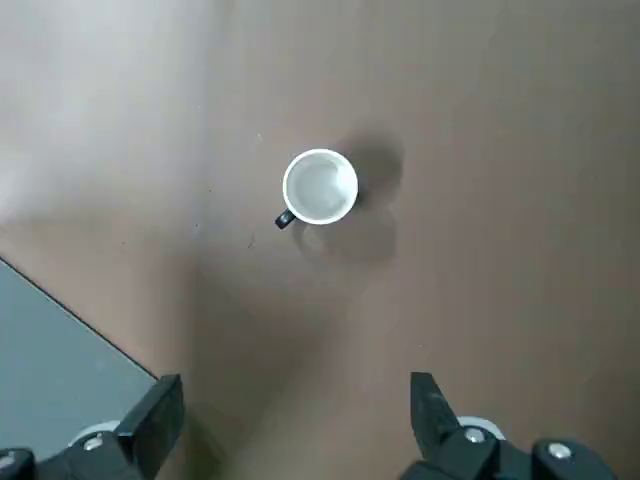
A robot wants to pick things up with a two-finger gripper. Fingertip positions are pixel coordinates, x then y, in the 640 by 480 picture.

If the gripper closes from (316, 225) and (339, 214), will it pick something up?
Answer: No

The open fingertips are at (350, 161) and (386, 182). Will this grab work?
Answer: No

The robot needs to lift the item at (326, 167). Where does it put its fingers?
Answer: [[332, 177], [369, 197]]

